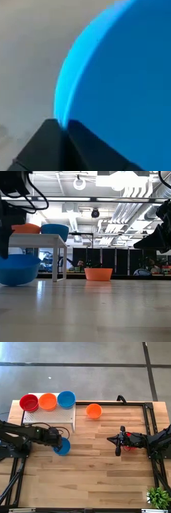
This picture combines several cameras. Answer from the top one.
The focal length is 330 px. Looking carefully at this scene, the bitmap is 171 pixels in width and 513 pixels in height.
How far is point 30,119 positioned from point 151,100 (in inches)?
2.39

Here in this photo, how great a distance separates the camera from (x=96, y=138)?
9.1cm

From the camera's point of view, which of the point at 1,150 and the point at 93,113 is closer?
the point at 93,113

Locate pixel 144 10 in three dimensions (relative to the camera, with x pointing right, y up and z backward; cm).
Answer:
(2.2, 2.9, -13.1)

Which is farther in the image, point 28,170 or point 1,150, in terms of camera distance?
point 1,150

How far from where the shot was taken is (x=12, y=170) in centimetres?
6.8

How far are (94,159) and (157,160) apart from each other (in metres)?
0.081

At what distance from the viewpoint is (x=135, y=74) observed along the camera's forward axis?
140 mm

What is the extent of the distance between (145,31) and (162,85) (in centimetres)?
2.6

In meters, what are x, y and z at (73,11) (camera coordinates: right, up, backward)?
(-0.007, 0.038, -0.170)

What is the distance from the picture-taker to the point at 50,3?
0.552ft

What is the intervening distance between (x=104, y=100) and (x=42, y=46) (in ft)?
0.170

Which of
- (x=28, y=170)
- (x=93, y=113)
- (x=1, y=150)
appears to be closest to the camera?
(x=28, y=170)

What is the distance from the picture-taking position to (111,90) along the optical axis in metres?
0.136

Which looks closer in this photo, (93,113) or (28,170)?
(28,170)

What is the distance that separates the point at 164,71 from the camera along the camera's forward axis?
14.5cm

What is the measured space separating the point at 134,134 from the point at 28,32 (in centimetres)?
7.2

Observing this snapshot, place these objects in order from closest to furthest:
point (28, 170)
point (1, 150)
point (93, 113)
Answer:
point (28, 170) < point (93, 113) < point (1, 150)

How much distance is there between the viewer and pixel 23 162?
0.072m

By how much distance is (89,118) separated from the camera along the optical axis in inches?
5.20

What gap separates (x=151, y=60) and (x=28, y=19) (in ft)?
0.217

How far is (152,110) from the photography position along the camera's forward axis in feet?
0.485

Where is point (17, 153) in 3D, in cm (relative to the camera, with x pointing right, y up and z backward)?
(-3.5, -3.5, -16.7)
